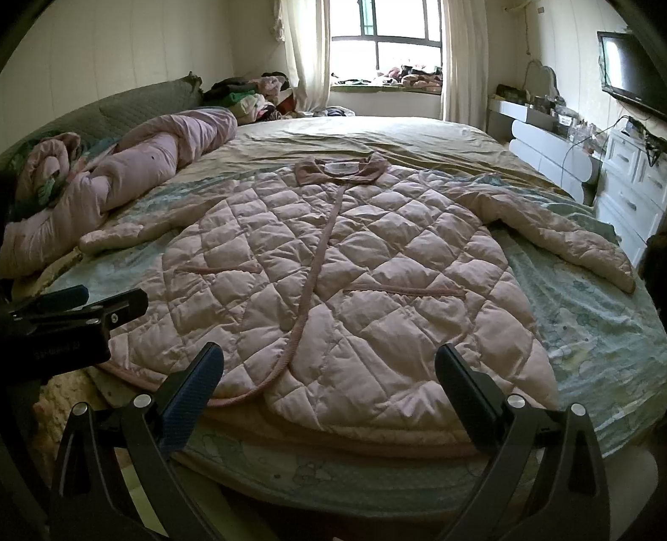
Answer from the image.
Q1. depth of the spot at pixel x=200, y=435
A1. 17.3 cm.

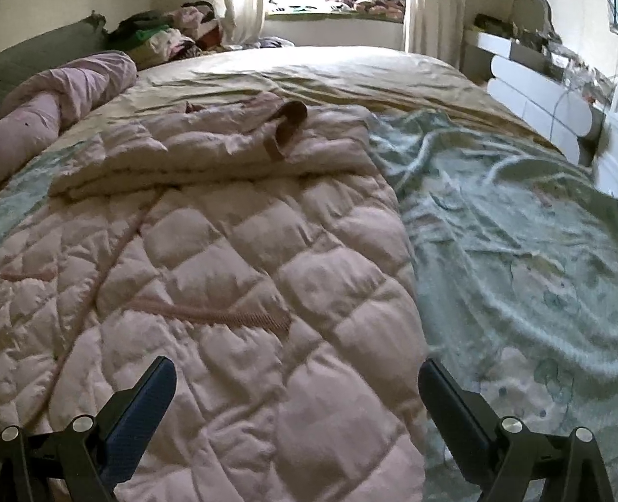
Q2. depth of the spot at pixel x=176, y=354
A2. 17.6 cm.

